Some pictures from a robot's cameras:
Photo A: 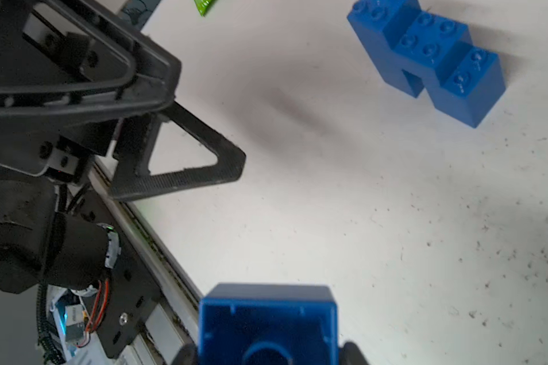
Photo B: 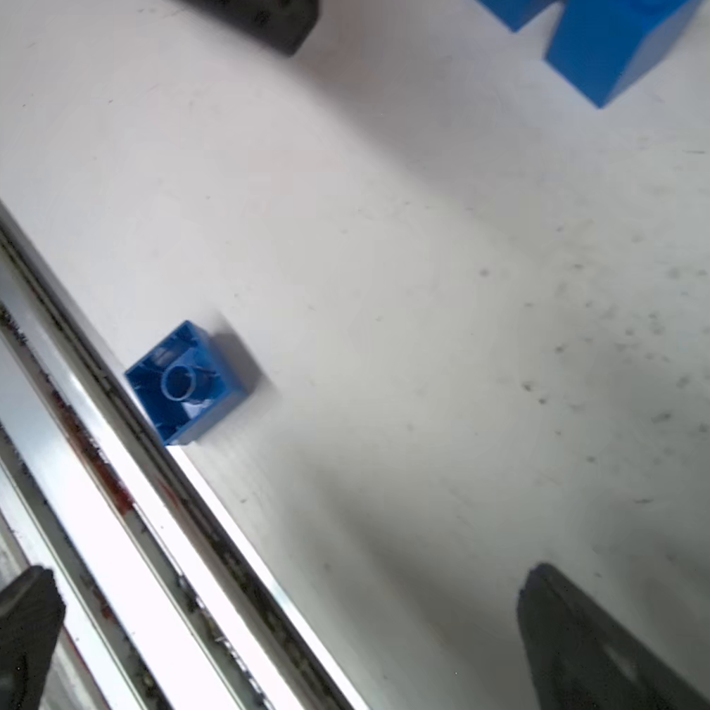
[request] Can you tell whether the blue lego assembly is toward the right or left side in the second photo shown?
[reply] Left.
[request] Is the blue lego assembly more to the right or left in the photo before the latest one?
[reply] Right.
